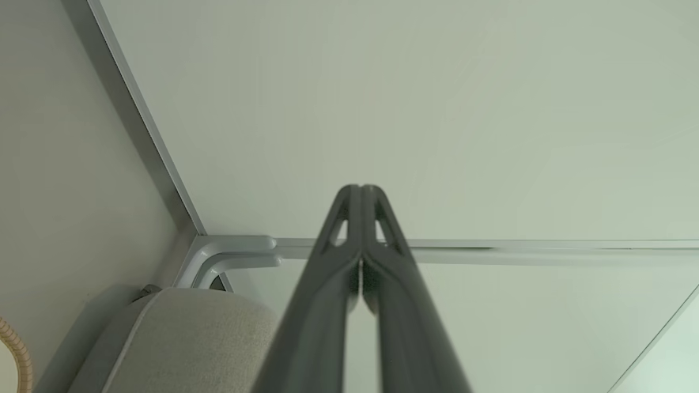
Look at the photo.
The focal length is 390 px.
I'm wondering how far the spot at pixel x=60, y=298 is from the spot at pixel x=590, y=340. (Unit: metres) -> 1.19 m
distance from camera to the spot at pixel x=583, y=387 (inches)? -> 48 in
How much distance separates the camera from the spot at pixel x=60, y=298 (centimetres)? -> 59 cm
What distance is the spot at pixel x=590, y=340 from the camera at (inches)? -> 40 in
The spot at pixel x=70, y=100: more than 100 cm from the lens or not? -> no
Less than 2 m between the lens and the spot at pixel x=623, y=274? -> yes
